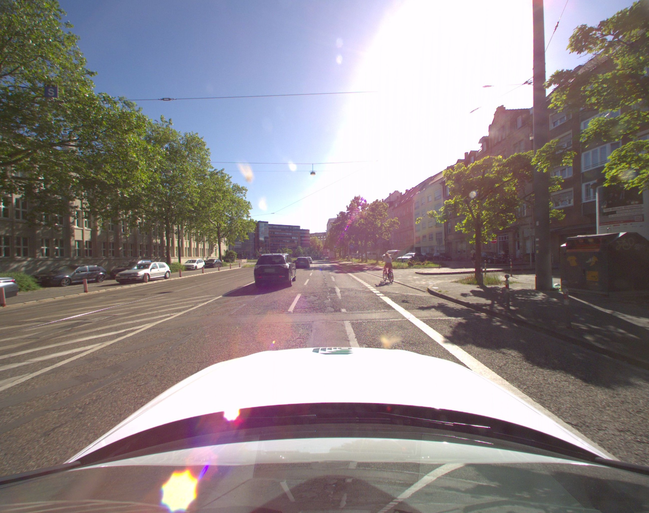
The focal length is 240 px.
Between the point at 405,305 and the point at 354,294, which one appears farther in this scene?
the point at 354,294

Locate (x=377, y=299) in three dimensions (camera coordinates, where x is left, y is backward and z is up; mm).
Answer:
(-1687, -8497, -1541)

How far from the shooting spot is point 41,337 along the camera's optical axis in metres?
5.08

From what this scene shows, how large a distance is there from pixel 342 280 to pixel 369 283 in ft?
7.58

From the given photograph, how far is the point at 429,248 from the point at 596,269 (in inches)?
1897

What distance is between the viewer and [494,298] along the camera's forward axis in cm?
759

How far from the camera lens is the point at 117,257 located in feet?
110

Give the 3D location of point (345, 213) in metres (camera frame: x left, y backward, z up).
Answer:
(-2.82, -40.94, 6.97)

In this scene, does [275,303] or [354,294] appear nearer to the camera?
[275,303]

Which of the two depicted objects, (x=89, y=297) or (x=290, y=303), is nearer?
(x=290, y=303)

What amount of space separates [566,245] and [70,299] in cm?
1917

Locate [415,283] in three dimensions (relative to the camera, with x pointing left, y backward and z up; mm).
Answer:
(-4582, -12866, -1473)

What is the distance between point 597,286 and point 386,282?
8209mm

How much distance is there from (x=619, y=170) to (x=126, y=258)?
4703 cm

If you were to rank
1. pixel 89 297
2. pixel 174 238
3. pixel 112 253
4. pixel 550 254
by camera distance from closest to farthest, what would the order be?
pixel 550 254, pixel 89 297, pixel 112 253, pixel 174 238

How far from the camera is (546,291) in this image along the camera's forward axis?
8240mm

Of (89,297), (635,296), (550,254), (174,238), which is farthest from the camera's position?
(174,238)

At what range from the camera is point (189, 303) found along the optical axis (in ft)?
28.0

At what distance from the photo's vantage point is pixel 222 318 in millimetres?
6135

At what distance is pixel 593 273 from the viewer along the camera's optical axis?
276 inches

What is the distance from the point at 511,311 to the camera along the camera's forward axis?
6.01 meters

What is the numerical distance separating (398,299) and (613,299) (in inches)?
221

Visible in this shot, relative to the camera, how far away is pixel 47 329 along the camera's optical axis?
5.73 m
